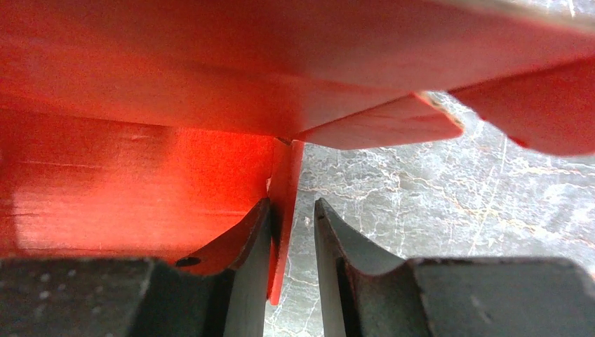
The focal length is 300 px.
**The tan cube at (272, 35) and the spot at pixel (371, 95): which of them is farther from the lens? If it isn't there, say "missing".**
missing

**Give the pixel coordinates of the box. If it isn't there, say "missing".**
(140, 176)

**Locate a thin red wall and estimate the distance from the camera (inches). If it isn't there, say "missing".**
(284, 211), 6 inches

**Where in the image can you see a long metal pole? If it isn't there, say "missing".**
missing

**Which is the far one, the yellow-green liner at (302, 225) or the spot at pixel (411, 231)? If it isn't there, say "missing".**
missing

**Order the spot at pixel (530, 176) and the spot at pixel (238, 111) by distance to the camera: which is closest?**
spot at pixel (238, 111)

